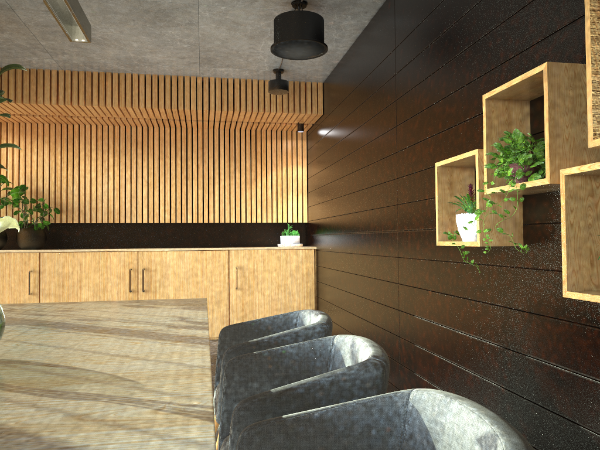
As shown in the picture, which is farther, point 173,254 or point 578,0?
point 173,254

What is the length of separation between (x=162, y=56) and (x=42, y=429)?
5419 mm

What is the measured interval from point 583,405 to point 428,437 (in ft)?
3.84

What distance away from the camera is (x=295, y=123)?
7636 millimetres

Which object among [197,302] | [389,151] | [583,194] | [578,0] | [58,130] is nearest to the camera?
[583,194]

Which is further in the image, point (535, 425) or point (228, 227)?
point (228, 227)

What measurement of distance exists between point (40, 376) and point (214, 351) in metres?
4.86

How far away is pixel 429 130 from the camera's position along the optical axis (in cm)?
373

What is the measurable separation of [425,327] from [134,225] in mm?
5301

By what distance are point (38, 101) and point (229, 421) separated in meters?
5.50

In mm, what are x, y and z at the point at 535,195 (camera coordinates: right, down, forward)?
(1153, -145, 2540)

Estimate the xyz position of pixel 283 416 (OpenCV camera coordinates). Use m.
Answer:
(-0.05, 0.57, 1.53)

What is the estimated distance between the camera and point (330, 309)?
6648 mm

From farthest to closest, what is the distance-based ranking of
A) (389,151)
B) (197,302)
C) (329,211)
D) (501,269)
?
1. (329,211)
2. (389,151)
3. (197,302)
4. (501,269)

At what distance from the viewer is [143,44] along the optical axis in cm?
560

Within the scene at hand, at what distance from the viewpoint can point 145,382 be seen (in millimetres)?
1622

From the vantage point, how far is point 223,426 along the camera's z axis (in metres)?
2.34

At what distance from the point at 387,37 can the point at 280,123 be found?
3.27 meters

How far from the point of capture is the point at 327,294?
6.80 meters

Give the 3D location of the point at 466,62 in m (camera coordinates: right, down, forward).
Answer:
(1.03, -1.00, 3.20)

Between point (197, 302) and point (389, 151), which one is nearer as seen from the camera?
point (197, 302)

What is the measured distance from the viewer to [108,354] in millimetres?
2029

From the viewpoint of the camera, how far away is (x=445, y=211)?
3.07 m
